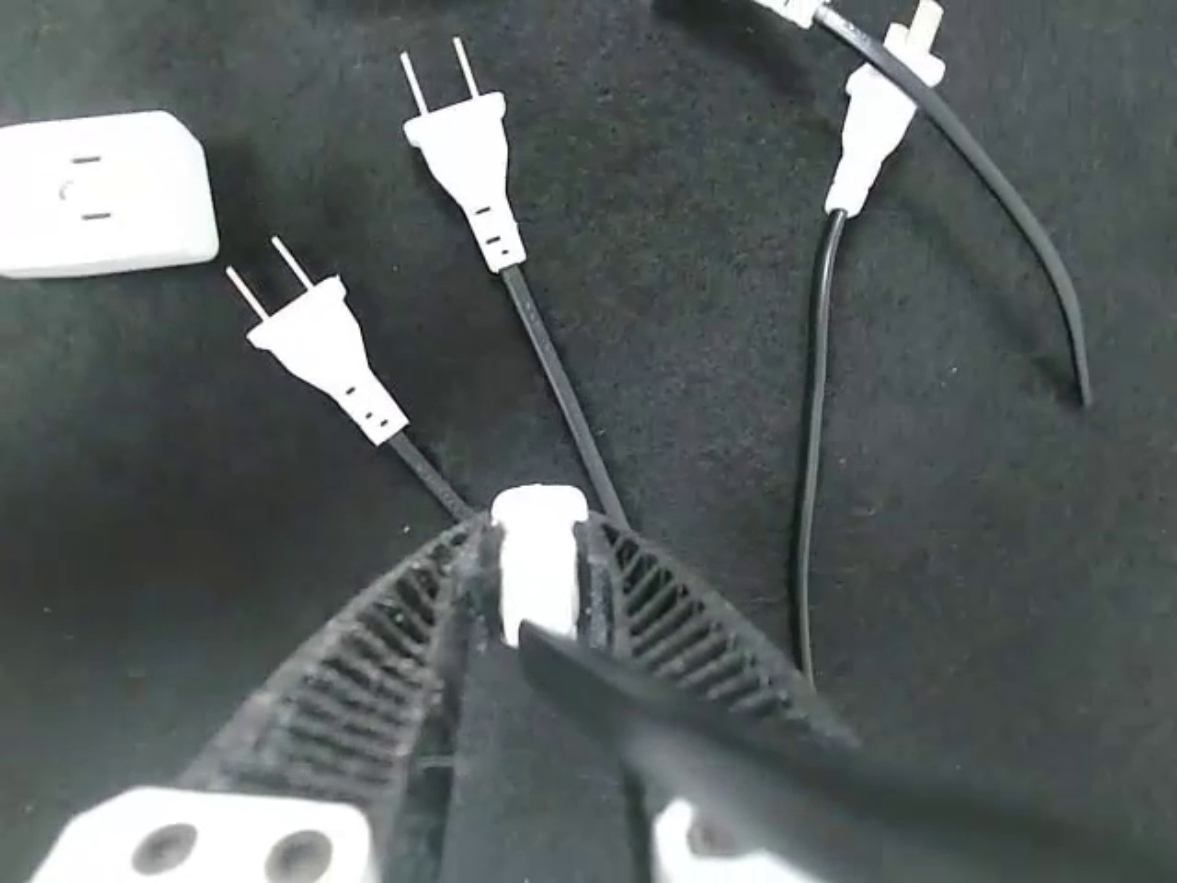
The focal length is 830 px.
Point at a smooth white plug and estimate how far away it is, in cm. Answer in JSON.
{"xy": [460, 137], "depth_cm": 19.9}
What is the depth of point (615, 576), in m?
0.115
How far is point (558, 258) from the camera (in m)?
0.207
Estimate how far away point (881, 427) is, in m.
0.219
